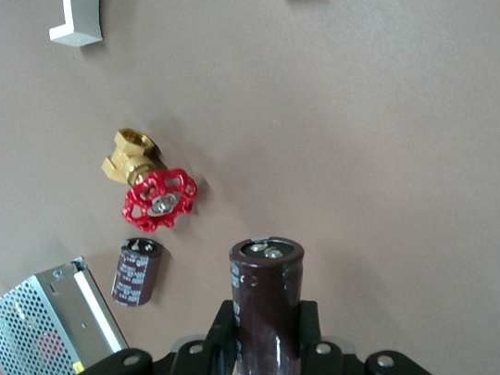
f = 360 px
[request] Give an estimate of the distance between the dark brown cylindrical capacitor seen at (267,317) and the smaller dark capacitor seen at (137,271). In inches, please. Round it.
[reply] 7 in
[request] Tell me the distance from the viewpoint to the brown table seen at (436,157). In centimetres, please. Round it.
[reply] 20 cm
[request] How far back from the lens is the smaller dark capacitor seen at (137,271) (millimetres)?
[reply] 267 mm
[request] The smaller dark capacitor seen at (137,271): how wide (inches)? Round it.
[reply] 1 in
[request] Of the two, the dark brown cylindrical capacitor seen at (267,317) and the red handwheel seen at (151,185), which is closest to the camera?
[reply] The dark brown cylindrical capacitor
